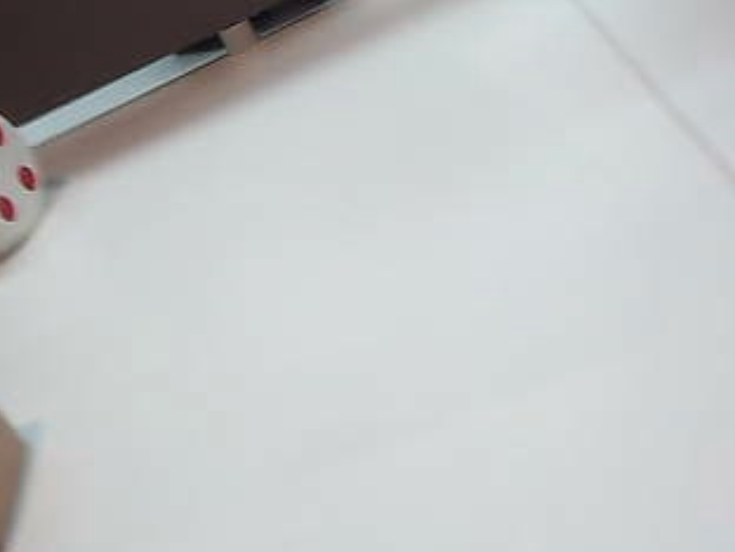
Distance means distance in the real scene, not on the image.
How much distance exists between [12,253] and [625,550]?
1.484ft

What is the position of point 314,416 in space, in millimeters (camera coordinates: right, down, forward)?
(-18, 49, 373)

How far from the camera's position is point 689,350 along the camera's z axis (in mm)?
322

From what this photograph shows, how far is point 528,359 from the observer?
0.348 metres

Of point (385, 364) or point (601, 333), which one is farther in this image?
point (385, 364)

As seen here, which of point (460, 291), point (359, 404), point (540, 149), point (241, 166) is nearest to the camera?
point (359, 404)

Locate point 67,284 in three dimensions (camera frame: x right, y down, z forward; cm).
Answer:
(-15.8, 0.4, 55.6)

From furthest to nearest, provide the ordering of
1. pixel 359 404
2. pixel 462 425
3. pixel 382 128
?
pixel 382 128
pixel 359 404
pixel 462 425

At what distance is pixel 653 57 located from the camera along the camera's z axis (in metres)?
0.482

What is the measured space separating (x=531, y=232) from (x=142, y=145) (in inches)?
13.75

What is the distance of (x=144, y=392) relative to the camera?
43.3cm

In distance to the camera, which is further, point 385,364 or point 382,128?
point 382,128

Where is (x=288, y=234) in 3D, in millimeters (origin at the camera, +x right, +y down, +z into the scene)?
(-36, -19, 491)

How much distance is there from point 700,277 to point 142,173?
0.385 meters

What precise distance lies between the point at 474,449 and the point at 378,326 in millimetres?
87

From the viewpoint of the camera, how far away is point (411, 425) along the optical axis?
346 mm

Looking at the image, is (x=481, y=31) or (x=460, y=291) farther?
(x=481, y=31)

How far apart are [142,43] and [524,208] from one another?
0.407 meters

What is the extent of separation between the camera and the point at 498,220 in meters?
0.424

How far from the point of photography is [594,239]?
1.273 ft

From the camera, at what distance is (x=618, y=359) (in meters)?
0.332

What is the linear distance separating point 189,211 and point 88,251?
0.209 feet

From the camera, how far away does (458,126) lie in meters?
0.508
